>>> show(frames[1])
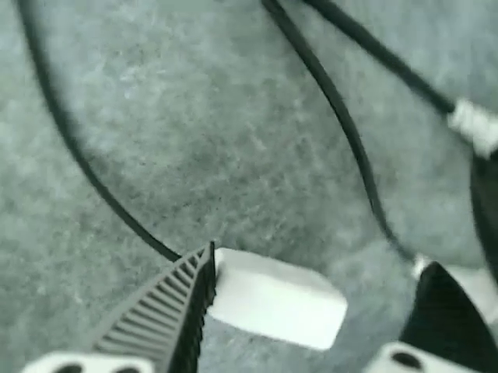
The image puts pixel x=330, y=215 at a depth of 13.1 centimeters.
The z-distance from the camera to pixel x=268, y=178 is 12.2 centimeters.
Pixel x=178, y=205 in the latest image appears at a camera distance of 11.9 centimeters.
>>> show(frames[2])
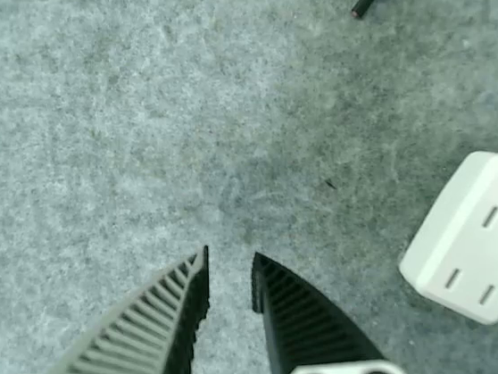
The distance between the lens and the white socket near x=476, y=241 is 11.0 centimeters.
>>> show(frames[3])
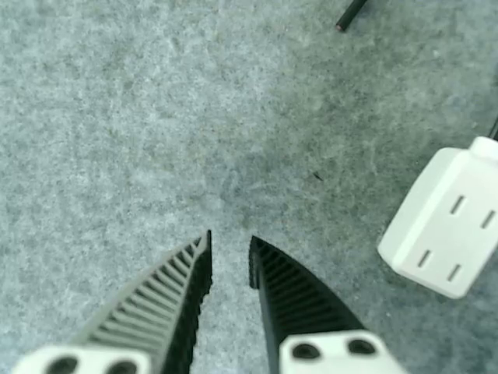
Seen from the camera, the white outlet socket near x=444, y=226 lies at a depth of 10.9 centimeters.
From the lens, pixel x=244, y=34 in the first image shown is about 10.9 centimeters away.
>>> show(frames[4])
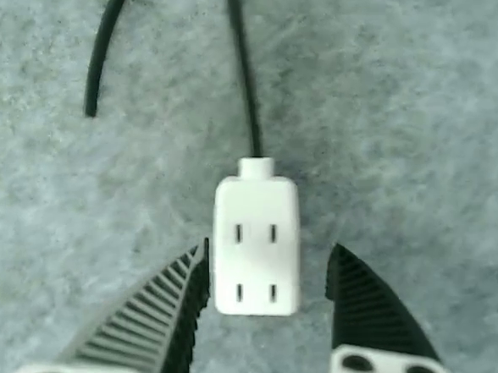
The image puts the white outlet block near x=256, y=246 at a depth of 12.3 centimeters.
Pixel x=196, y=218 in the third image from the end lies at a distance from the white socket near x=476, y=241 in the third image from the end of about 8.0 centimeters.
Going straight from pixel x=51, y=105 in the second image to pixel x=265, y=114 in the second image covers 6.7 centimeters.
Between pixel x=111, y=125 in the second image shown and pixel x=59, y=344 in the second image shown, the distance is 7.5 centimeters.
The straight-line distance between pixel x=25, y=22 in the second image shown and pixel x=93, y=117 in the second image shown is 3.5 centimeters.
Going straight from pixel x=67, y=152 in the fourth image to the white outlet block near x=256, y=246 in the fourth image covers 7.9 centimeters.
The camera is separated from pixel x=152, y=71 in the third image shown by 12.5 centimeters.
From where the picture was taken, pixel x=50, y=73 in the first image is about 10.4 centimeters away.
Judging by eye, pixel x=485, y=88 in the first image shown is 12.3 centimeters from the camera.
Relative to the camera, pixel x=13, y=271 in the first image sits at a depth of 11.5 centimeters.
